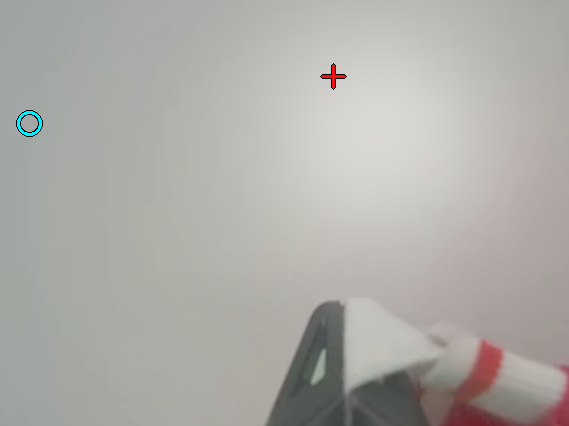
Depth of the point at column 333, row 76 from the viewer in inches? 9.8 inches
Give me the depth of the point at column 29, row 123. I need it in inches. 9.2 inches
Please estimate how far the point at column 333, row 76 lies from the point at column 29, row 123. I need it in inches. 5.4 inches
